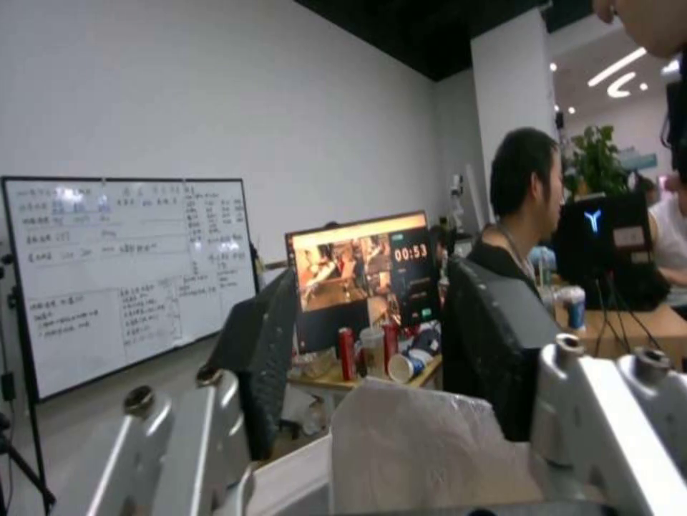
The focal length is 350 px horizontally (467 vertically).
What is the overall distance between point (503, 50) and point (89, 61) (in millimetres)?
4882

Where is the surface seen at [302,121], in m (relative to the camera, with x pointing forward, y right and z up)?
(3.502, -0.408, 1.057)

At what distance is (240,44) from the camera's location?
2.968 m

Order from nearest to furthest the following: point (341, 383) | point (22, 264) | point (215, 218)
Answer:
point (341, 383), point (22, 264), point (215, 218)

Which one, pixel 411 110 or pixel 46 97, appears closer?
pixel 46 97

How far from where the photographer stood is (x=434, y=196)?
19.120 ft

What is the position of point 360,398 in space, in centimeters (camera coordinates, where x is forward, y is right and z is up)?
(40.2, 2.0, -11.8)

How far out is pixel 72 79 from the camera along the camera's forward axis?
6.605ft

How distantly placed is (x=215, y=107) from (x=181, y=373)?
1542mm

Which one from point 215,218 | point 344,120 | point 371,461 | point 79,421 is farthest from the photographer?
point 344,120

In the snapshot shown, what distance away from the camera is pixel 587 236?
1.430 metres

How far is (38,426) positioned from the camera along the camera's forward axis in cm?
186.9

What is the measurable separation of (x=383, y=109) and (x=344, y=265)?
3.756 metres

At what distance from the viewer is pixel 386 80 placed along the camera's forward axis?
4873 mm

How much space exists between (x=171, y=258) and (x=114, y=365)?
0.593 metres

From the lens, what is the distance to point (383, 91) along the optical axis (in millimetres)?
4820

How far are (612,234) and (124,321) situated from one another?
98.47 inches

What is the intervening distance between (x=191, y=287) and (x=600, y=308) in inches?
92.22

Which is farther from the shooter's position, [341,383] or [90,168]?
[90,168]

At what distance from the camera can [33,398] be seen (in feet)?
5.660

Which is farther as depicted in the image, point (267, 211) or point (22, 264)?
point (267, 211)

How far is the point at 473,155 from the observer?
5507 millimetres

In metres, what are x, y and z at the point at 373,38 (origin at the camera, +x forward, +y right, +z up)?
(4.691, 0.419, 2.264)
